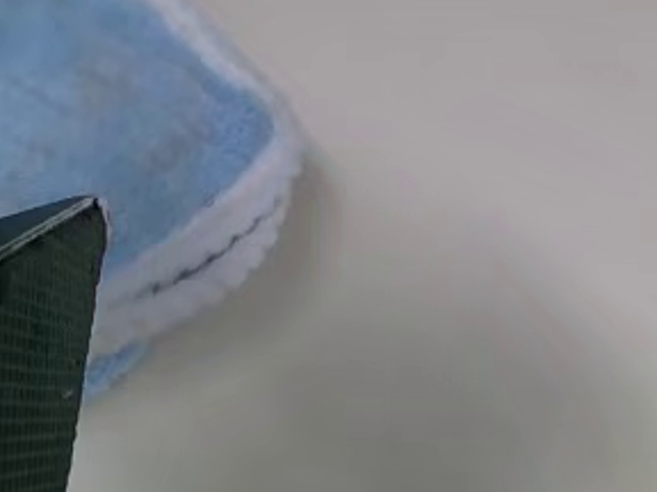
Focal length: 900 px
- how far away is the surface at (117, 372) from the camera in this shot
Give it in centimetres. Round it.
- Somewhere near 20 centimetres.
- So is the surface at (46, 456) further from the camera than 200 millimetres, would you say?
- no
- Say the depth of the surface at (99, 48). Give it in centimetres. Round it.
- Somewhere near 21 centimetres.
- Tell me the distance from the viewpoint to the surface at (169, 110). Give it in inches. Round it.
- That's 8 inches.
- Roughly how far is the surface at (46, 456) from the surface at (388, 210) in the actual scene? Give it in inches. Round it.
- 7 inches
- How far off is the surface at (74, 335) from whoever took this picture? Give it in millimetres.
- It's about 93 millimetres away.
